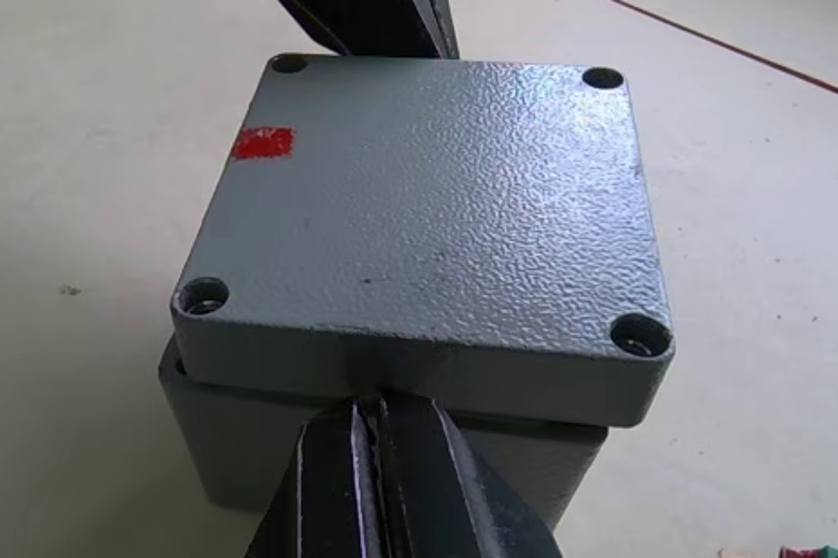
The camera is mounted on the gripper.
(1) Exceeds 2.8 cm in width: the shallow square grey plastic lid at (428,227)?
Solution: Yep
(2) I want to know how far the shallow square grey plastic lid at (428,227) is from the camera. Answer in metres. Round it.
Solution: 0.10 m
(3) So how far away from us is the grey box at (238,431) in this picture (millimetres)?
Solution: 113 mm
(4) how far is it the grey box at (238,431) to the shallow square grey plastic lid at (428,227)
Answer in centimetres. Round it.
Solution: 4 cm
